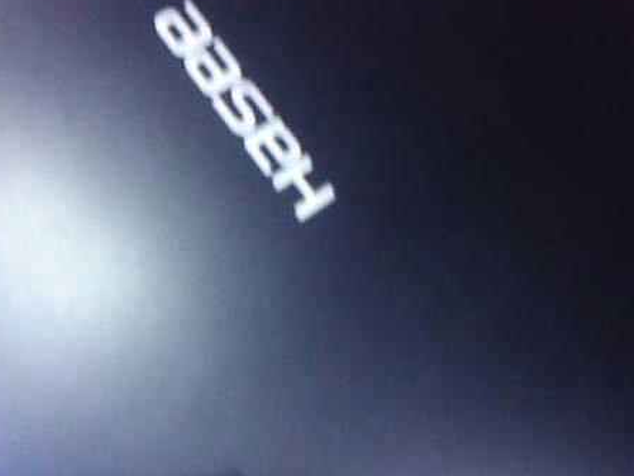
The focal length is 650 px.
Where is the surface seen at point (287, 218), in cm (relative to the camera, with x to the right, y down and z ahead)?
(-0.6, -0.4, 12.7)

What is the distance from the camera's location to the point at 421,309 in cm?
12.4

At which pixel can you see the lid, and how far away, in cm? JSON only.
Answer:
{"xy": [319, 267], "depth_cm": 12.4}

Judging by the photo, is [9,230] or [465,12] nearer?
[9,230]

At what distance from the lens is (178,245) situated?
12.2 centimetres

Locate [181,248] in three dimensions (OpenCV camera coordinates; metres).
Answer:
(-0.026, 0.002, 0.122)

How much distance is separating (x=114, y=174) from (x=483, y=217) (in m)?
0.074

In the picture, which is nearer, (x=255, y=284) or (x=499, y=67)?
(x=255, y=284)

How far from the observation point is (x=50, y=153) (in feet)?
0.408

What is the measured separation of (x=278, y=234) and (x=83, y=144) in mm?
42

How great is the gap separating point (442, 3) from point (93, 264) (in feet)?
0.310

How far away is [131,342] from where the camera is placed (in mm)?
116

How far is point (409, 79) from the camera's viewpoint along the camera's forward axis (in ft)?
0.460

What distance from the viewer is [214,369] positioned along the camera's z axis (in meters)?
0.116

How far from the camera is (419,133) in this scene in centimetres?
13.7

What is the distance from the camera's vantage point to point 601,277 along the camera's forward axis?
13.2cm

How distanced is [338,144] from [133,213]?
43 mm
